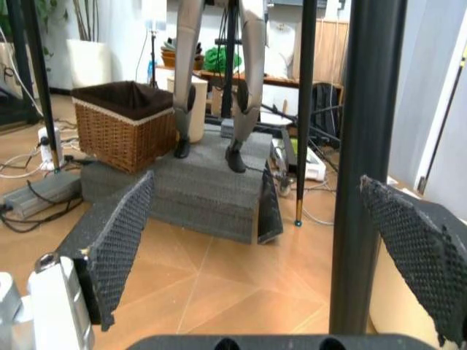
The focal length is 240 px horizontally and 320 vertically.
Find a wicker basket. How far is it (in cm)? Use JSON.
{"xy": [127, 131], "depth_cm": 95.1}
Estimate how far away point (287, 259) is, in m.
0.828
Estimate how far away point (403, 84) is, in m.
1.149
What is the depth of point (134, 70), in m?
2.601
